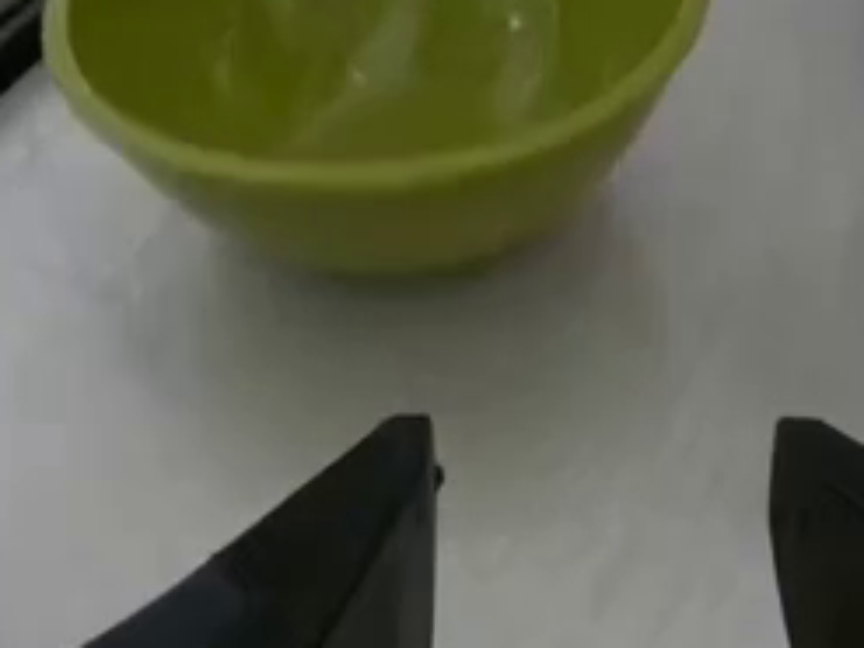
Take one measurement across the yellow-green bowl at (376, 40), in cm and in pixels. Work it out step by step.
Physical size ≈ 17.5 cm
Edges: (47, 50), (690, 50)
Size in pixels = 690 - 47 = 643 px
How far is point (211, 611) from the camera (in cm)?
6.7
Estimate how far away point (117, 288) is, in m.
0.356
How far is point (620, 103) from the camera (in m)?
0.284
